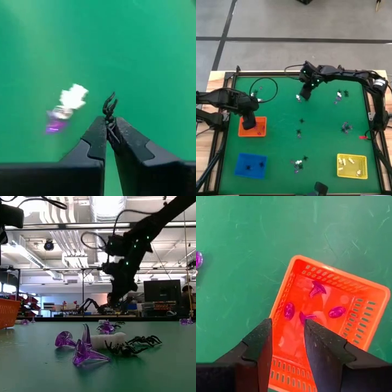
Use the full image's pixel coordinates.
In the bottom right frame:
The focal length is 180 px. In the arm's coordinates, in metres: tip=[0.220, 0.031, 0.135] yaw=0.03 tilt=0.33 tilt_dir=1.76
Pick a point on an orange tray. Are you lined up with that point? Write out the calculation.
Orange tray: pixel (369, 305)
Spot straight below the gripper: (285, 307)
Offset right in the picture ≈ 0.098 m
Offset up in the picture ≈ 0.004 m
Picture right, in the arm's axes = (cos(yaw), sin(yaw)) = (cos(0.03), sin(0.03)) = (1.000, 0.030)
Picture up, in the arm's axes = (-sin(yaw), cos(yaw)) = (-0.030, 1.000)
Move = offset right × picture right + offset up × picture up = 0.098 × (1.000, 0.030) + 0.004 × (-0.030, 1.000) = (0.098, 0.007) m
Target = tip + move = (0.220, 0.031) + (0.098, 0.007) = (0.318, 0.038) m
Length of the move = √(0.098² + 0.007²) = 0.098 m
Lined up (within 0.02 m)? 0.098 ≥ 0.02, so no
